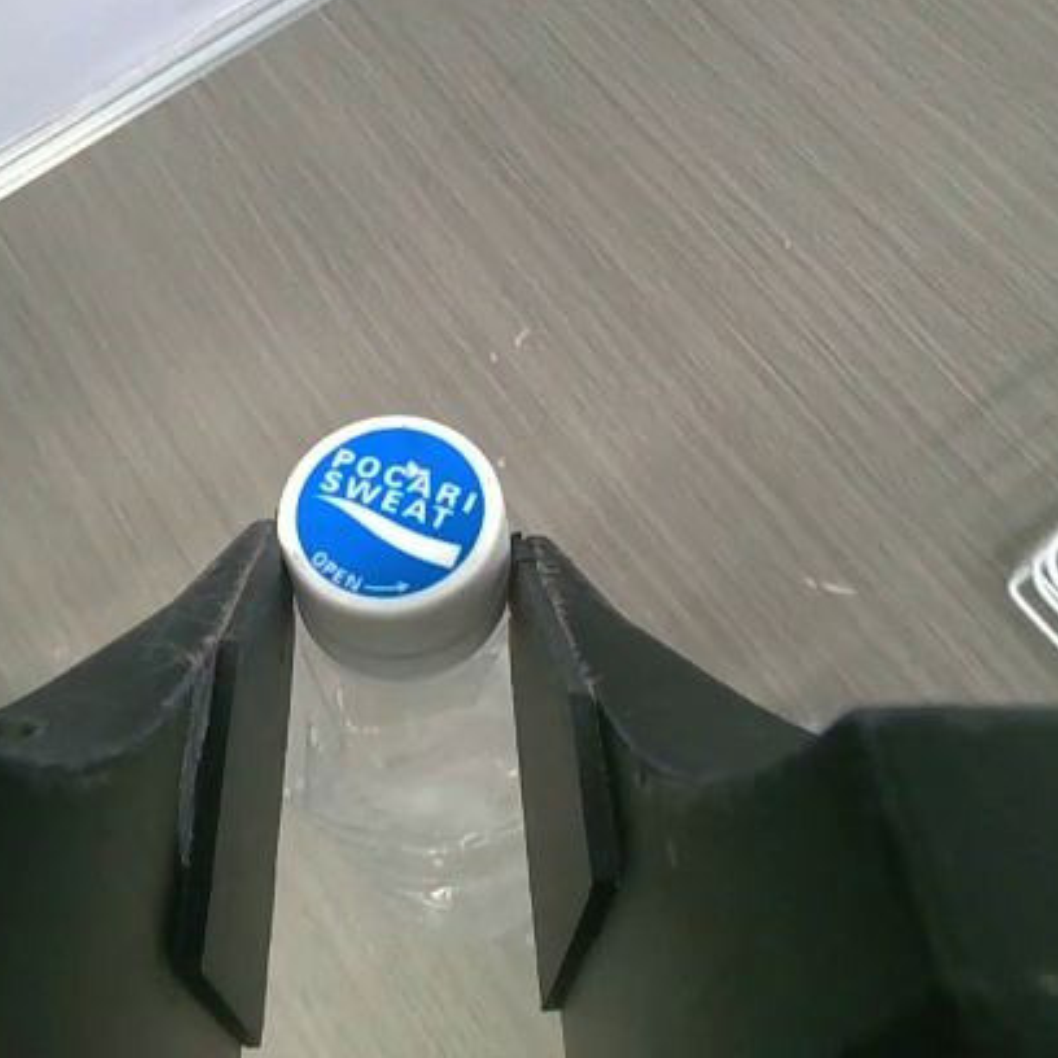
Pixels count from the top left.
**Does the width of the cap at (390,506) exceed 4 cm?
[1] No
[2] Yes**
1

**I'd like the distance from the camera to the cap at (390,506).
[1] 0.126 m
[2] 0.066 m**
1

